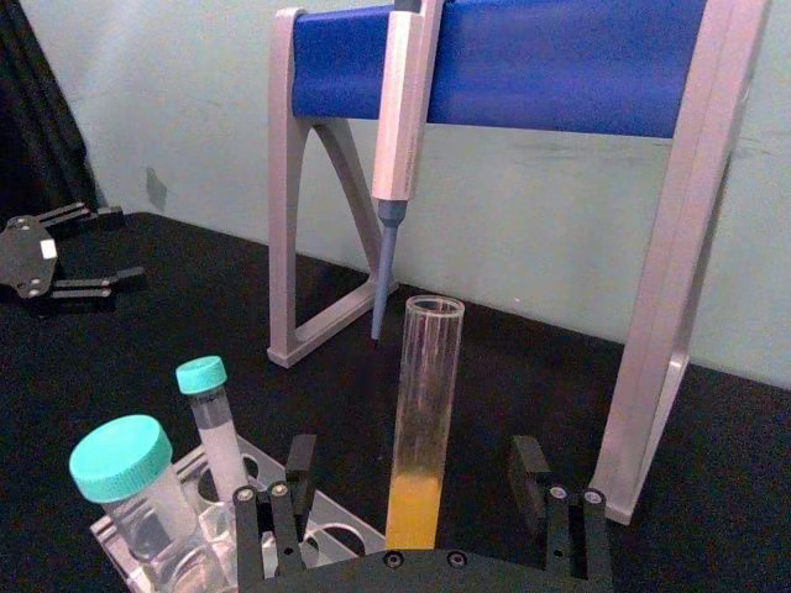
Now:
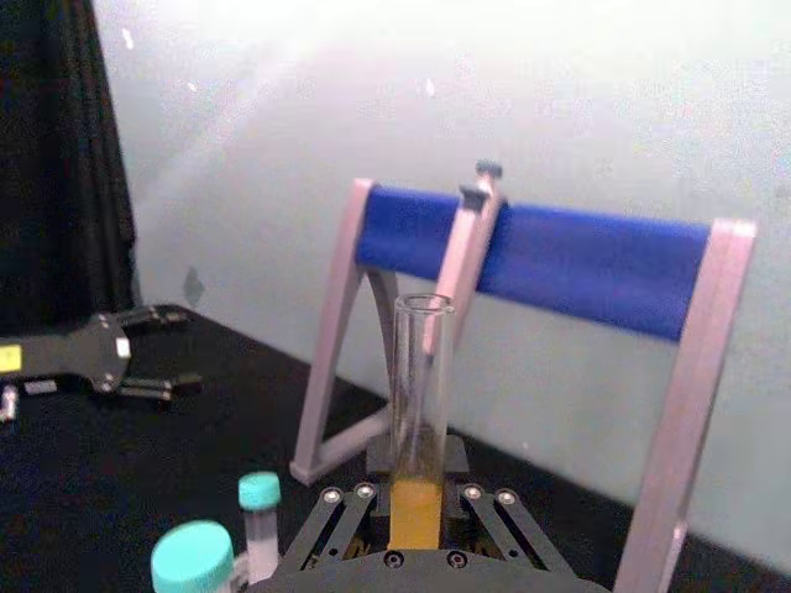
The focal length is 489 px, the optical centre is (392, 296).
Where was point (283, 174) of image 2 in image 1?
[214, 36]
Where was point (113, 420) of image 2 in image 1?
[85, 333]
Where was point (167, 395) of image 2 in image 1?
[106, 293]
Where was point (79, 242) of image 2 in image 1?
[25, 159]
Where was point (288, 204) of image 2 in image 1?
[227, 72]
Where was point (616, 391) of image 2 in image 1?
[608, 225]
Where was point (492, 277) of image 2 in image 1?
[444, 99]
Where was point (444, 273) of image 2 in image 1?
[384, 102]
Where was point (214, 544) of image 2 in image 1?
[142, 436]
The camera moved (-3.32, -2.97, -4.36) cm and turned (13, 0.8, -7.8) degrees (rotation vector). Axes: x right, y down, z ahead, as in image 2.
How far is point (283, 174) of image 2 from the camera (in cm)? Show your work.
Same point in image 1: (214, 36)
Lens distortion: small
With the camera's turn undone = (214, 36) rotated by (-13, -0.8, 7.8) degrees = (249, 144)
Shift in x = 249 − 283 = -34 px
Pixels from centre = 249 − 392 = -143 px
Depth = (focal length × move right − pixels from centre × move ahead) ÷ shift = (489 × (-3.32) − (-143) × (-4.36)) ÷ (-34) = (-1623.48 − 623.48) ÷ (-34) = -2246.96 ÷ (-34) = 66.1 cm
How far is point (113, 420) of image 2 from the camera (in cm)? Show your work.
Same point in image 1: (85, 333)
Lens distortion: small
With the camera's turn undone = (85, 333) rotated by (-13, -0.8, 7.8) degrees = (55, 404)
Shift in x = 55 − 113 = -58 px
Pixels from centre = 55 − 392 = -337 px
Depth = (focal length × move right − pixels from centre × move ahead) ÷ shift = (489 × (-3.32) − (-337) × (-4.36)) ÷ (-58) = (-1623.48 − 1469.32) ÷ (-58) = -3092.8 ÷ (-58) = 53.3 cm
